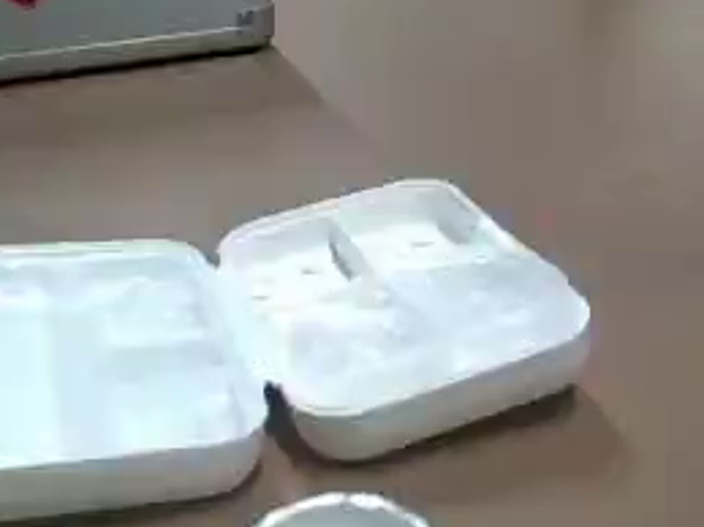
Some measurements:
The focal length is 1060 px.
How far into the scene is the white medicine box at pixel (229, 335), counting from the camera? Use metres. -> ~0.265 m.
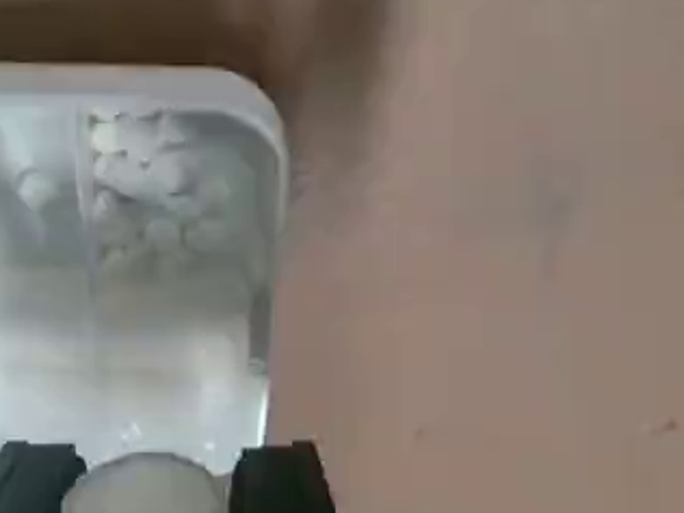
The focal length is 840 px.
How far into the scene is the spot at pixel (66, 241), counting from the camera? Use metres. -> ~0.158 m.
